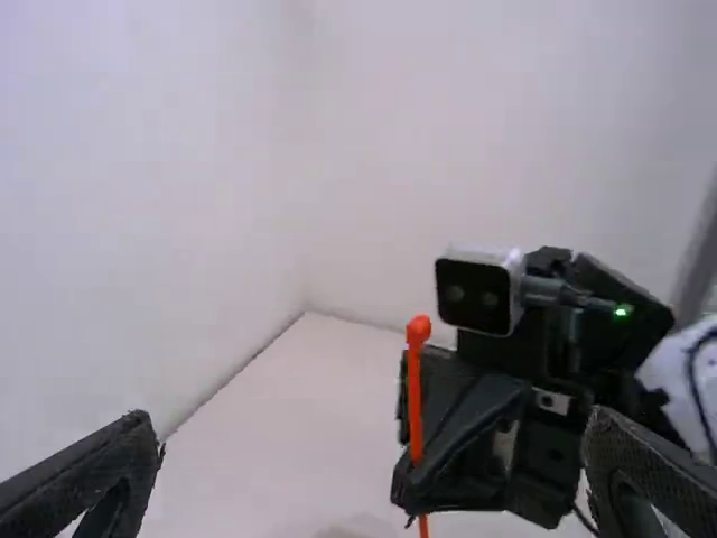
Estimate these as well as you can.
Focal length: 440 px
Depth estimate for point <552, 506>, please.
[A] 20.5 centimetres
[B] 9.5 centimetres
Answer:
[A]
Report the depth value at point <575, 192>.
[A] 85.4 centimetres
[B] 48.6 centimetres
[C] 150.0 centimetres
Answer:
[A]
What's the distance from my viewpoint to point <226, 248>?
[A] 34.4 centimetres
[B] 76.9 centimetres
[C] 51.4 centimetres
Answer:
[B]
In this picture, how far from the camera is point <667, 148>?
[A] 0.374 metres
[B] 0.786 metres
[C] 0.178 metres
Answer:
[B]
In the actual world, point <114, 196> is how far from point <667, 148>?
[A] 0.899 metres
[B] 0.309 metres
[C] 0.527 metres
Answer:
[A]
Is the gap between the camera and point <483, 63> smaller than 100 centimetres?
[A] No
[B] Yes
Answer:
[B]
